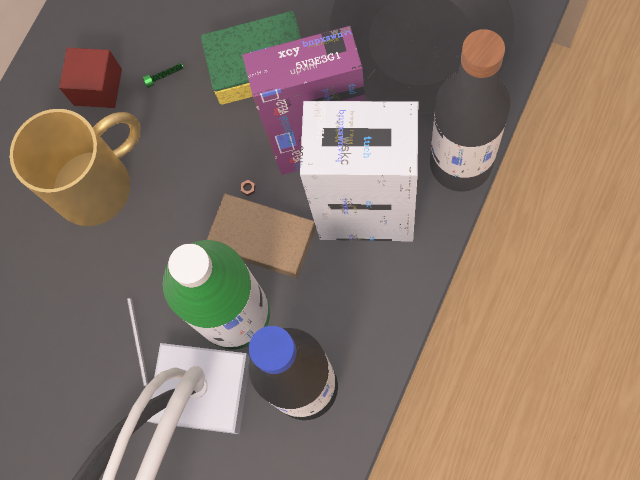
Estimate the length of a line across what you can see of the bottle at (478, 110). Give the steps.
Physical size ≈ 5.8 cm
Endpoints: (435, 105), (507, 114)
Apparent size = √((507 - 435)² + (114 - 105)²) = 73 px
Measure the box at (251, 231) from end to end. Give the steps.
Physical size ≈ 9.3 cm
Endpoints: (214, 220), (307, 250)
Apparent size = √((307 - 214)² + (250 - 220)²) = 98 px
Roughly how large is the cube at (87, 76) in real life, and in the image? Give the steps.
Physical size ≈ 5.7 cm
Endpoints: (61, 75), (119, 79)
Apparent size = √((119 - 61)² + (79 - 75)²) = 58 px
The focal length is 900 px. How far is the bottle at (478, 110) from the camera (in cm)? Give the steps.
Depth = focal length × physical size / apparent size = 900 × 5.8 / 73 = 71.5 cm
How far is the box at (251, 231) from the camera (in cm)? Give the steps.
Depth = focal length × physical size / apparent size = 900 × 9.3 / 98 = 85.4 cm
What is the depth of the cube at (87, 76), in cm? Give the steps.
Depth = focal length × physical size / apparent size = 900 × 5.7 / 58 = 88.4 cm
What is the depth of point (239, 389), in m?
0.793
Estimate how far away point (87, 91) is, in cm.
87.3
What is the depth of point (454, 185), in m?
0.842
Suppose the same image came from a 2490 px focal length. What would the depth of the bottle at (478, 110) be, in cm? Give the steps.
Depth = focal length × physical size / apparent size = 2490 × 5.8 / 73 = 197.8 cm
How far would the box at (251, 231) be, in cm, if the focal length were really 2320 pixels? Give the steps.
Depth = focal length × physical size / apparent size = 2320 × 9.3 / 98 = 220.2 cm
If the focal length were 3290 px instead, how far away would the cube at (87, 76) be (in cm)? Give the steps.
Depth = focal length × physical size / apparent size = 3290 × 5.7 / 58 = 323.3 cm
